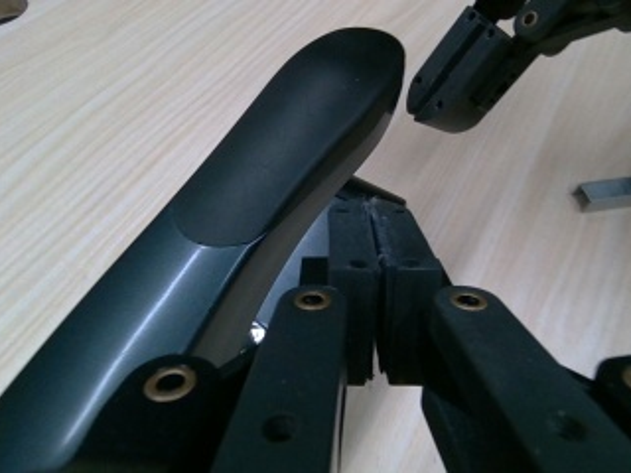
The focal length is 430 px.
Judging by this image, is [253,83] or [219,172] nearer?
[219,172]

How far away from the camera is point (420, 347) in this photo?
78mm

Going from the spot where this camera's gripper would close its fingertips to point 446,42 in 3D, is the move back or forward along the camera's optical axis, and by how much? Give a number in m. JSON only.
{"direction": "forward", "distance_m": 0.029}

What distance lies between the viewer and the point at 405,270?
0.08 metres

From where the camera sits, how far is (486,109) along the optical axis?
0.15m

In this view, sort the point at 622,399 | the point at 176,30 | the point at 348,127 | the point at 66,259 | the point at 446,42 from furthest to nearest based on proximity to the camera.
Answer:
1. the point at 176,30
2. the point at 66,259
3. the point at 446,42
4. the point at 348,127
5. the point at 622,399

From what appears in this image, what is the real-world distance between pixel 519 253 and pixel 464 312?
155mm

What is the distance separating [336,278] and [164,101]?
0.773 ft

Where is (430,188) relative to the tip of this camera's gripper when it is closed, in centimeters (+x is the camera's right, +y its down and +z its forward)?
(4.6, -3.2, 11.5)

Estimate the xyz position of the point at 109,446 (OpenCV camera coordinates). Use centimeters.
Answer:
(-2.2, 2.3, 4.7)

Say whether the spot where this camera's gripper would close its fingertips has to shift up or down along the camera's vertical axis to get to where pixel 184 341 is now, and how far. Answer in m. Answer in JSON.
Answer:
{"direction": "down", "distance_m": 0.017}

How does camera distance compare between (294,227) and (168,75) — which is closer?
(294,227)

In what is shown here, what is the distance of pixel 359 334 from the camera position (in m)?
0.08

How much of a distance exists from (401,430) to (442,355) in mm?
111

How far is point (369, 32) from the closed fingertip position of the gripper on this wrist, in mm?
77

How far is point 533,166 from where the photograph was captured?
9.19 inches

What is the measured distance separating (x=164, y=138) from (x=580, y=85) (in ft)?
0.87

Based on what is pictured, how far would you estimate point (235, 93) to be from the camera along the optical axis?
10.85 inches

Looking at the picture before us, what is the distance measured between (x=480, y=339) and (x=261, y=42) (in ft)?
0.97

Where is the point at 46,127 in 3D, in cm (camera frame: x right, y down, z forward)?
(-16.2, -6.6, 26.4)

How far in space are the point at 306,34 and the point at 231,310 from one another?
0.866 ft

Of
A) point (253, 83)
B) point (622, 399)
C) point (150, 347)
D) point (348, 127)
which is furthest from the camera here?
point (253, 83)

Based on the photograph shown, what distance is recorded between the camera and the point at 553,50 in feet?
0.43

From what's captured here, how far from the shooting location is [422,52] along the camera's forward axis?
0.966 ft

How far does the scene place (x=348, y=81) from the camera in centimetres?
12.3

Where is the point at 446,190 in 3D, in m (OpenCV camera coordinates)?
(0.071, -0.025, 0.226)

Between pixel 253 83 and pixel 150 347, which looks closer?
pixel 150 347
